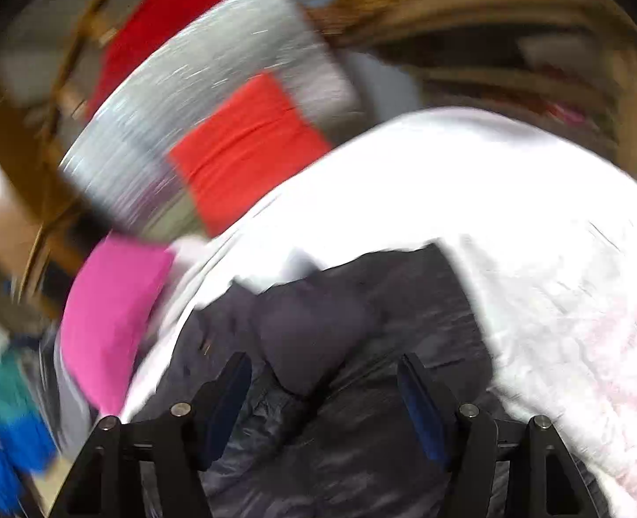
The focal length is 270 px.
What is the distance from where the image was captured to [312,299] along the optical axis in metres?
0.233

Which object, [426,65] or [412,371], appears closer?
[412,371]

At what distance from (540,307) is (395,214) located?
0.197 metres

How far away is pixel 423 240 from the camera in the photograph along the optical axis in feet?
0.871

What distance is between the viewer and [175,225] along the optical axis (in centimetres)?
91.8

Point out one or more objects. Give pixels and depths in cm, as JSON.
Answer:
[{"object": "white blanket", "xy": [538, 259], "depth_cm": 17.8}]

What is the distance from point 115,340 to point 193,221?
2.056ft

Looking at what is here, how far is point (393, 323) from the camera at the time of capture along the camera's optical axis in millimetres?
181

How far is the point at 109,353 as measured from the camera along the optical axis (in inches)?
14.48

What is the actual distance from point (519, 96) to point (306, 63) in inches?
24.61

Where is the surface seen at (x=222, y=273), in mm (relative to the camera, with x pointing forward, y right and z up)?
(456, -167, -24)

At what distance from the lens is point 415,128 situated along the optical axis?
1.491 feet

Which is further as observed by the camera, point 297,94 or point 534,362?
point 297,94

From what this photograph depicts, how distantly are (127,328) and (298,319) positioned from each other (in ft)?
1.223

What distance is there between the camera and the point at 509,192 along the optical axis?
9.39 inches

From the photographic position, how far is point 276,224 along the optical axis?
1.517 ft

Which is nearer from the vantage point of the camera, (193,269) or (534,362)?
(534,362)

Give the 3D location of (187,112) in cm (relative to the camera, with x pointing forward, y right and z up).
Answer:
(70.8, -41.6, 47.8)
